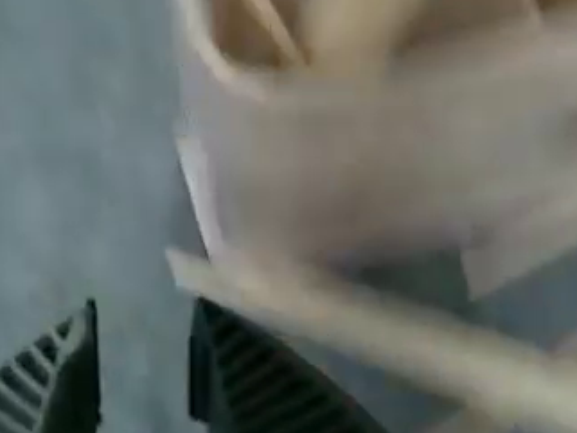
1. How far is point 540,250 from me, looking through this camera (centimeters)? Number only.
28.5
2. How far away does point 362,385 sit from the point where this was shot (centimeters)? Number only.
27.6
3. Could you estimate how far point 328,333 is from the camera (centimeters)? Number only.
27.8
